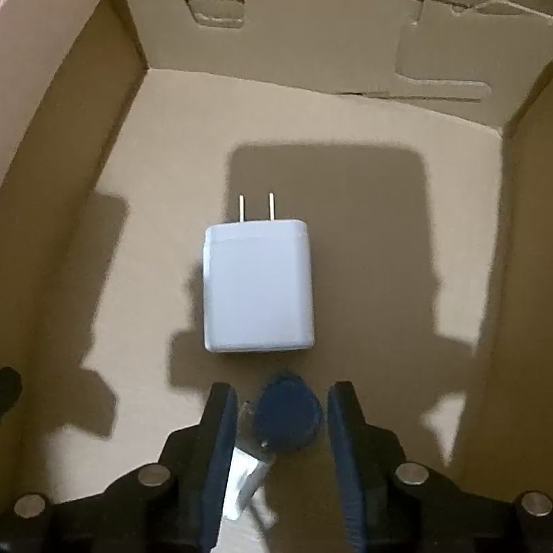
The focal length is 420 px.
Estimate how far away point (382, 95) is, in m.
0.193
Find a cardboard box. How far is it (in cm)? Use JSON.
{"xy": [440, 92], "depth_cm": 17.7}
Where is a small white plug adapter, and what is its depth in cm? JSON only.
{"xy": [258, 295], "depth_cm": 15.7}
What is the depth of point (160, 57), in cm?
20.2
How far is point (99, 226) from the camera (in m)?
0.197
